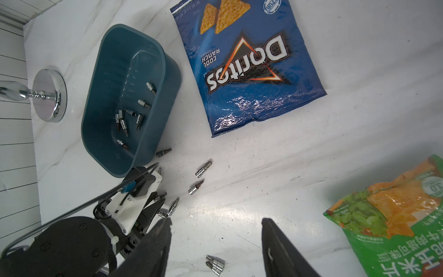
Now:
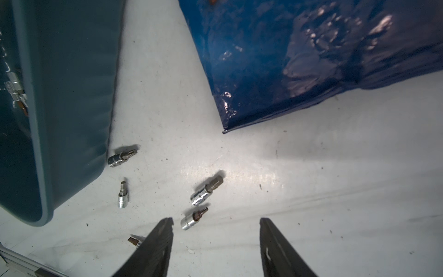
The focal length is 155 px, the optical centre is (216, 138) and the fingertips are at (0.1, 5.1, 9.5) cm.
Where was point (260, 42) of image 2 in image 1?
[223, 105]
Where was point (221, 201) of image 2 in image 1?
[210, 177]
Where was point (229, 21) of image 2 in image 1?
[214, 98]
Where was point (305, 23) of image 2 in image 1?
[235, 101]
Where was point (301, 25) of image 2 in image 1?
[234, 101]
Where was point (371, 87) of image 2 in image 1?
[260, 120]
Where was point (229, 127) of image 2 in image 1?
[214, 135]
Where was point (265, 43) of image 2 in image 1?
[224, 106]
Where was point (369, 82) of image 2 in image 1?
[260, 119]
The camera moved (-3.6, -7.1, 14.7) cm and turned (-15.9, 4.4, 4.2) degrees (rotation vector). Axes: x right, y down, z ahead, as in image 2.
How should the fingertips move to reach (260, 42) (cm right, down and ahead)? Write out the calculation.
In image 1: (223, 105)
Lens distortion: small
Corrected for the turn = (223, 105) rotated by (15.9, -4.4, -4.2) degrees = (207, 56)
Parallax in x = 207 − 260 = -53 px
Pixels from centre = 207 − 216 = -9 px
Depth = (focal length × move right − pixels from centre × move ahead) ÷ parallax = (155 × (-3.6) − (-9) × 14.7) ÷ (-53) = (-558 − (-132.3)) ÷ (-53) = -425.7 ÷ (-53) = 8.0 cm
Right of the camera ≈ 2.3 cm
Down from the camera ≈ -4.6 cm
Offset = (right, down, depth) − fingertips = (2.3, -4.6, 8.0) − (0.1, 5.1, 9.5) = (2.2, -9.7, -1.5) cm
Is that point where the fingertips would close? no
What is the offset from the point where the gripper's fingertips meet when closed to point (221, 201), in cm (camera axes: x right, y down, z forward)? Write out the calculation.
In image 1: (210, 177)
Lens distortion: small
Corrected for the turn = (210, 177) rotated by (15.9, -4.4, -4.2) degrees = (200, 134)
Parallax in y = 134 − 201 = -67 px
Pixels from centre = 134 − 138 = -4 px
Depth = (focal length × move down − pixels from centre × move ahead) ÷ parallax = (155 × (-7.1) − (-4) × 14.7) ÷ (-67) = (-1100.5 − (-58.8)) ÷ (-67) = -1041.7 ÷ (-67) = 15.5 cm
Right of the camera ≈ 0.5 cm
Down from the camera ≈ 5.8 cm
Offset = (right, down, depth) − fingertips = (0.5, 5.8, 15.5) − (0.1, 5.1, 9.5) = (0.4, 0.7, 6.0) cm
Is that point where the fingertips would close? no
